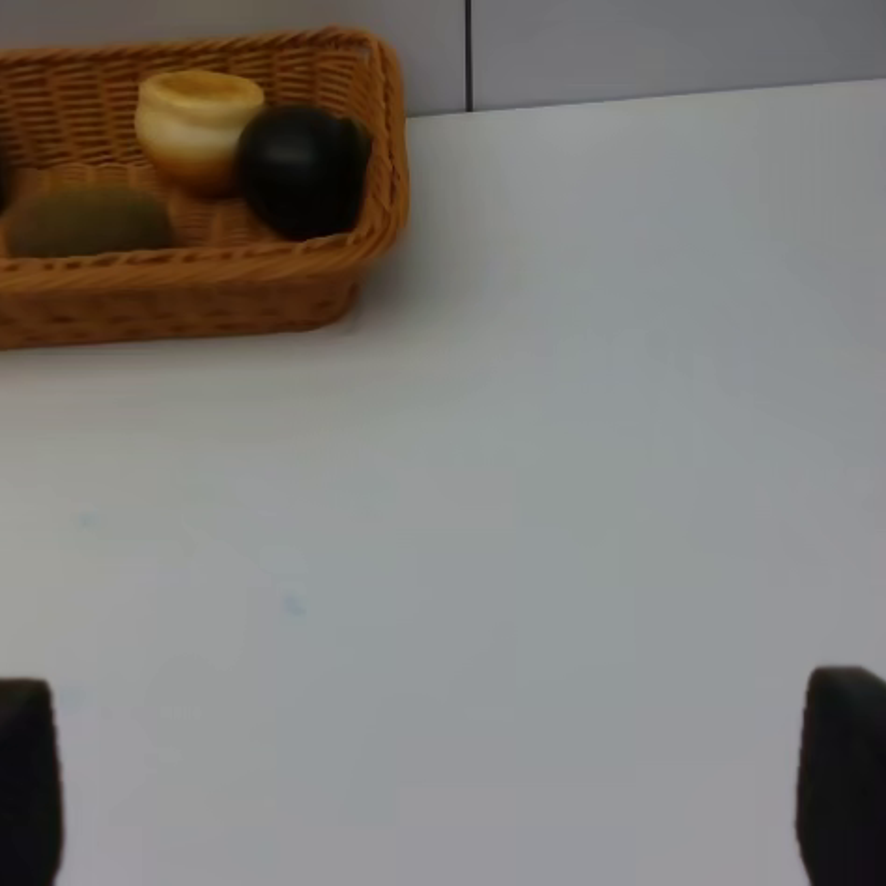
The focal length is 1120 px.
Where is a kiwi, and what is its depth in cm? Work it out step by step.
Location: (70, 221)
Edges: (7, 227), (167, 215)
Size in the image = sqrt((167 - 7)**2 + (227 - 215)**2) = 160 px
Real size ~ 7.8 cm
Depth = focal length * real size / size in the image = 1120 * 7.8 / 160 = 54.6 cm
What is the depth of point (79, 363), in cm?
55.6
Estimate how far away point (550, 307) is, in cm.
55.9
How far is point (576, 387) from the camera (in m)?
0.519
